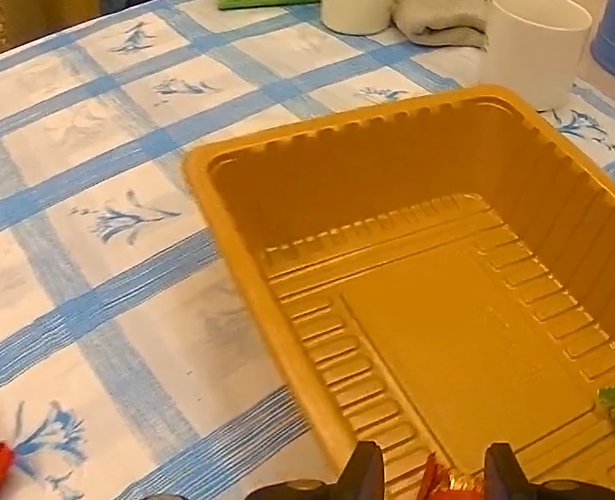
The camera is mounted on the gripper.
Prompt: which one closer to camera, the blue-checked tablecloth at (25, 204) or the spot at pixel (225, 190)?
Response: The spot at pixel (225, 190)

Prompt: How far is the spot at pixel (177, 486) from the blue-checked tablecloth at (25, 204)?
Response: Around 9.4 inches

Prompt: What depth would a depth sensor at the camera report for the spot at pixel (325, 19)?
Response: Around 23.4 inches

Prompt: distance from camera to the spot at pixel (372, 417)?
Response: Around 11.7 inches

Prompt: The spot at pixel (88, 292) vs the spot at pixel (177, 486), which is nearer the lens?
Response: The spot at pixel (177, 486)

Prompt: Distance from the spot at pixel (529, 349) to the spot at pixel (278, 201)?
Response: Around 6.4 inches

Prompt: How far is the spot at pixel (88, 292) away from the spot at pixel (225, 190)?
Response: Around 4.0 inches

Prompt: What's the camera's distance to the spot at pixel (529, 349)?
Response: Around 12.9 inches

